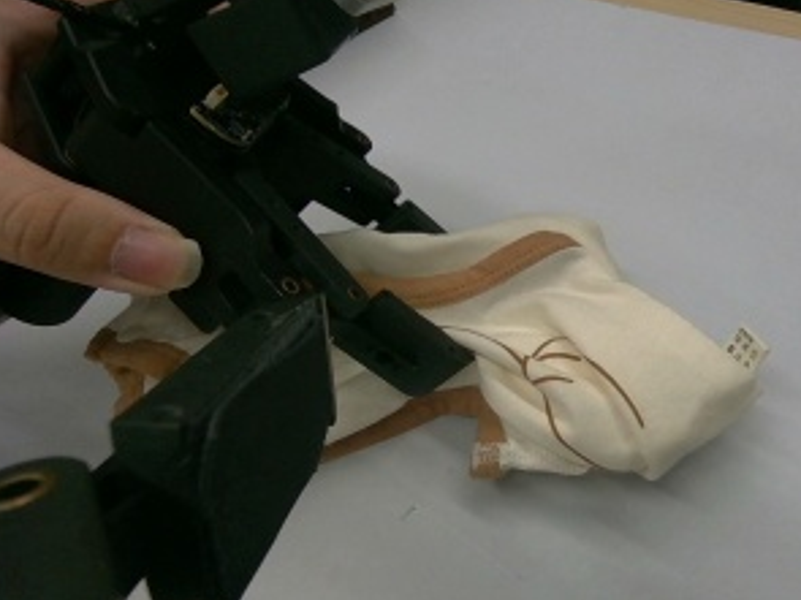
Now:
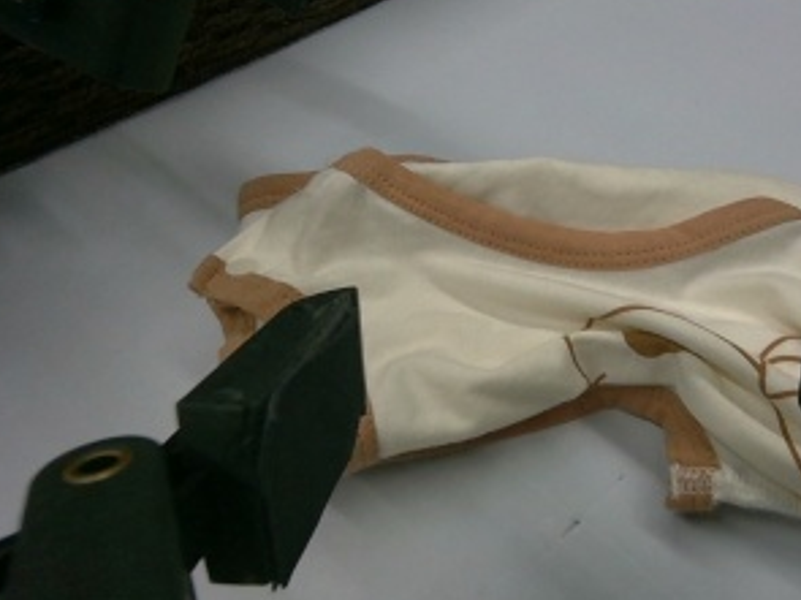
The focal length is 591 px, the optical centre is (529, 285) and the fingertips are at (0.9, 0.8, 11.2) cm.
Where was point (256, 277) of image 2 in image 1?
[143, 342]
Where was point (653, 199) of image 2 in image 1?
[453, 249]
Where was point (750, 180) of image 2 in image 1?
[533, 219]
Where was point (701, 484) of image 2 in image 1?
[492, 455]
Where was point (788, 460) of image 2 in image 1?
[547, 429]
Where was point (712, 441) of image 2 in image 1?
[501, 422]
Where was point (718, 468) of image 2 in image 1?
[505, 441]
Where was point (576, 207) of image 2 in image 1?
[395, 264]
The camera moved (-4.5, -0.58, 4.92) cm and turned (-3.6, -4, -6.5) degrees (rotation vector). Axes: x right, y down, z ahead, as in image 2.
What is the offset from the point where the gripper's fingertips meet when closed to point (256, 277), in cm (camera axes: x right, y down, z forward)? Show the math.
In image 1: (143, 342)
Lens distortion: small
With the camera's turn undone = (143, 342) rotated by (3.6, 4, 6.5) degrees = (198, 263)
Parallax in x = 198 - 256 = -58 px
Pixels from centre = 198 - 529 = -331 px
Depth = (focal length × move right - pixels from centre × move ahead) / parallax = (591 × (-4.5) - (-331) × 4.92) / (-58) = (-2659.5 - (-1628.52)) / (-58) = -1030.98 / (-58) = 17.8 cm
Right of the camera = (x - centre x) × depth / focal length = (256 - 529) × 17.8 / 591 = -8.2 cm
Down from the camera = (y - centre y) × depth / focal length = (277 - 285) × 17.8 / 591 = -0.2 cm
From the fingertips = (right, down, depth) - fingertips = (-8.2, -0.2, 17.8) - (0.9, 0.8, 11.2) = (-9.1, -1.0, 6.6) cm
Would closing now pinch that exact spot? no
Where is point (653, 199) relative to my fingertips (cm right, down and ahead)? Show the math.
In image 1: (453, 249)
Lens distortion: small
With the camera's turn undone = (453, 249) rotated by (3.6, 4, 6.5) degrees = (501, 206)
Parallax in x = 501 - 653 = -152 px
Pixels from centre = 501 - 529 = -28 px
Depth = (focal length × move right - pixels from centre × move ahead) / parallax = (591 × (-4.5) - (-28) × 4.92) / (-152) = (-2659.5 - (-137.76)) / (-152) = -2521.74 / (-152) = 16.6 cm
Right of the camera = (x - centre x) × depth / focal length = (653 - 529) × 16.6 / 591 = 3.5 cm
Down from the camera = (y - centre y) × depth / focal length = (199 - 285) × 16.6 / 591 = -2.4 cm
From the fingertips = (right, down, depth) - fingertips = (3.5, -2.4, 16.6) - (0.9, 0.8, 11.2) = (2.6, -3.2, 5.4) cm
Would closing now pinch that exact spot? no
